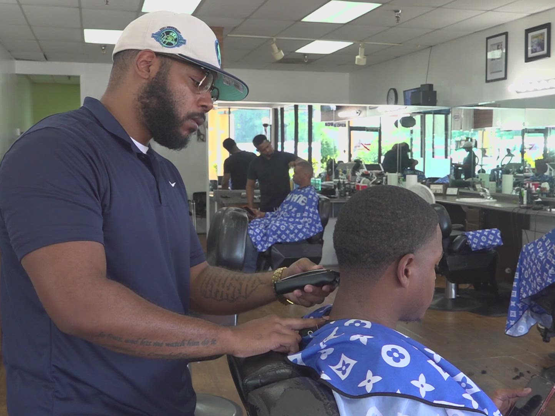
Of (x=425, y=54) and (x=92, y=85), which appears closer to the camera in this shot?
(x=425, y=54)

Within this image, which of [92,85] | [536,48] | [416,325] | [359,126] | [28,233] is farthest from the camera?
[92,85]

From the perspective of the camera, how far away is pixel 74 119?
1.10 meters

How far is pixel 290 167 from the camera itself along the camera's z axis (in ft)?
21.5

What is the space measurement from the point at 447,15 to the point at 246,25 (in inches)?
84.4

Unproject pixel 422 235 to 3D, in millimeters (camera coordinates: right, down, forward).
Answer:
(282, 54, 1191)

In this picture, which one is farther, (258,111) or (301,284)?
(258,111)

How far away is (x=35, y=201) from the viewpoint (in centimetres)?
93

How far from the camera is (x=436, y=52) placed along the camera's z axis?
7738 mm

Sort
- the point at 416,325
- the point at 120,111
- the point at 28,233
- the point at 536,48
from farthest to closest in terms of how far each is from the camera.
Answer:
1. the point at 536,48
2. the point at 416,325
3. the point at 120,111
4. the point at 28,233

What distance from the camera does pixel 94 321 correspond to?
940 millimetres

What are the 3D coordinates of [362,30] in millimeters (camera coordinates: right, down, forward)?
(963, -2006, 6945)

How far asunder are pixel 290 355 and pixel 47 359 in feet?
1.31

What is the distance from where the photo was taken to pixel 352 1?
18.7ft

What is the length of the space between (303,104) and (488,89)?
7.37ft

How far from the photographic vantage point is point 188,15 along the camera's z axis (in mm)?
1220

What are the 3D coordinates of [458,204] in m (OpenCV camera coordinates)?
(1.77, -0.03, 5.99)

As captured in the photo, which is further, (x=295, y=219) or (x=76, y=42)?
(x=76, y=42)

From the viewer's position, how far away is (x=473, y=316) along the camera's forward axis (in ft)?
15.6

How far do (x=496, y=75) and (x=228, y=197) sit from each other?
3.33 meters

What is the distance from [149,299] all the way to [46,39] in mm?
7506

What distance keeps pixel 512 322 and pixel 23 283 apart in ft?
10.0

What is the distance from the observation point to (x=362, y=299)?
1.21 metres
